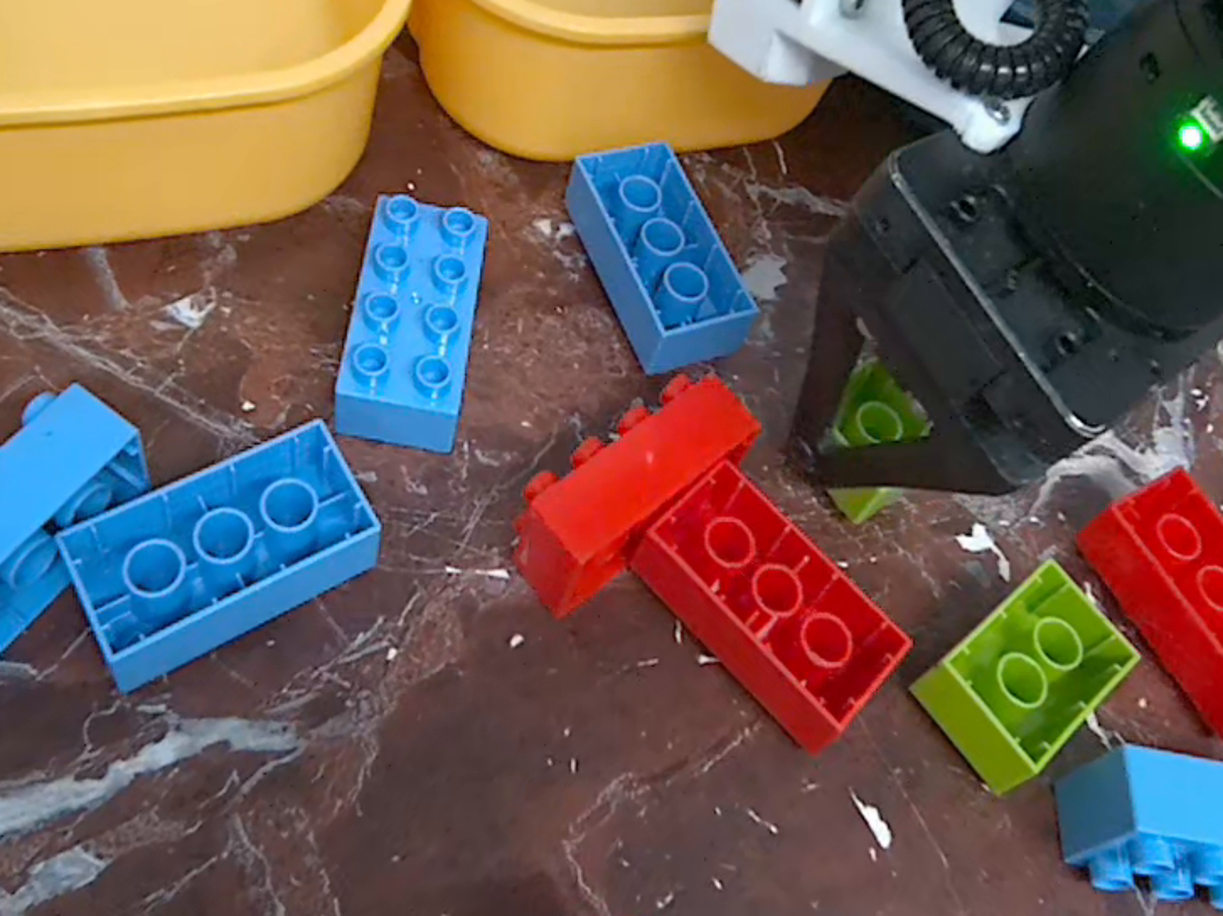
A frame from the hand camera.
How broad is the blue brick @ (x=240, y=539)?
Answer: My estimate is 0.038 m.
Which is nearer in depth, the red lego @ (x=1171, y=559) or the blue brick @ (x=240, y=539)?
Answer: It looks like the blue brick is nearer.
